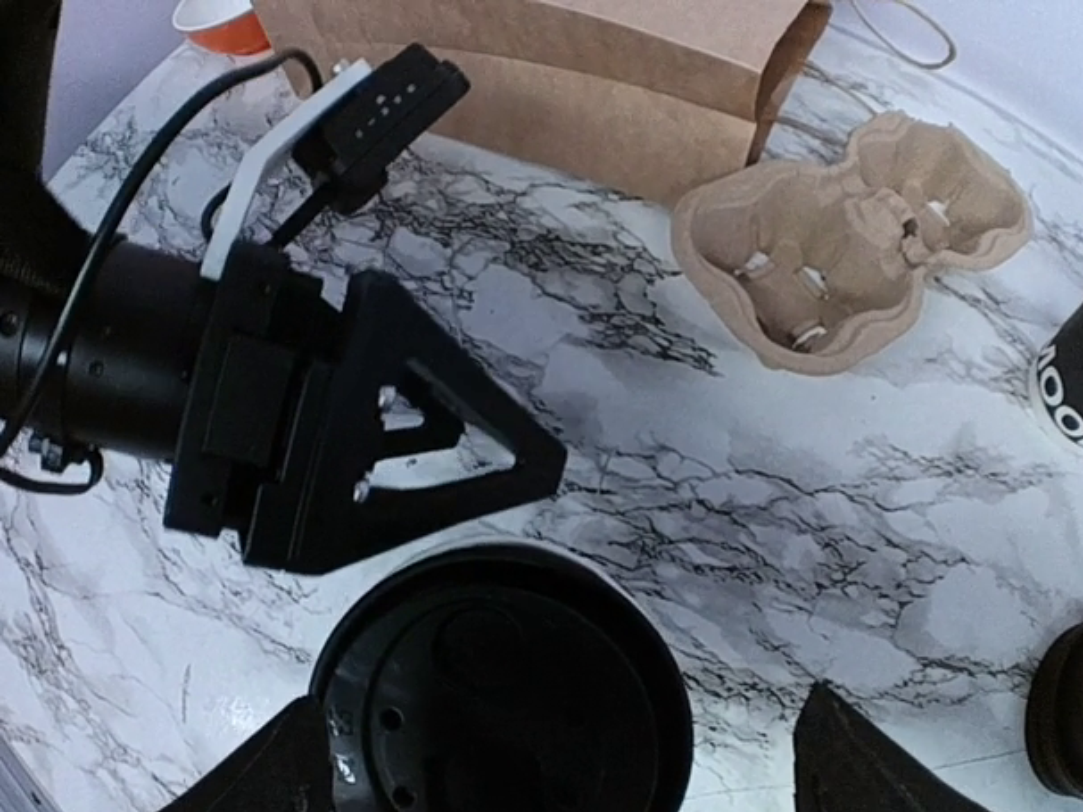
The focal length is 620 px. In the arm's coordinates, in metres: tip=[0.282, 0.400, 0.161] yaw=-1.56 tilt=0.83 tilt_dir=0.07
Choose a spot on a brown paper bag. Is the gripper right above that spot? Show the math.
Brown paper bag: at (639, 97)
Going straight down, the gripper lands at: (569, 722)
Gap right in the picture ≈ 0.036 m
Gap up in the picture ≈ 0.255 m
Picture right, in the arm's axes = (cos(yaw), sin(yaw)) = (cos(-1.56), sin(-1.56)) = (0.011, -1.000)
Picture up, in the arm's axes = (-sin(yaw), cos(yaw)) = (1.000, 0.011)
Move = gap right × picture right + gap up × picture up = 0.036 × (0.011, -1.000) + 0.255 × (1.000, 0.011) = (0.255, -0.033) m
Goal = tip + move = (0.282, 0.400) + (0.255, -0.033) = (0.537, 0.367) m
Length of the move = √(0.255² + (-0.033)²) = 0.257 m
Lined up (within 0.02 m)? 0.257 ≥ 0.02, so no
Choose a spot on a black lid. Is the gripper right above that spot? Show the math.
Black lid: at (505, 700)
Going straight down, the gripper lands at: (569, 722)
Gap right in the picture ≈ -0.013 m
Gap up in the picture ≈ 0.005 m
Picture right, in the arm's axes = (cos(yaw), sin(yaw)) = (cos(-1.56), sin(-1.56)) = (0.011, -1.000)
Picture up, in the arm's axes = (-sin(yaw), cos(yaw)) = (1.000, 0.011)
Move = gap right × picture right + gap up × picture up = -0.013 × (0.011, -1.000) + 0.005 × (1.000, 0.011) = (0.005, 0.013) m
Goal = tip + move = (0.282, 0.400) + (0.005, 0.013) = (0.287, 0.413) m
Length of the move = √(0.005² + 0.013²) = 0.014 m
Lined up (within 0.02 m)? 0.014 < 0.02, so yes
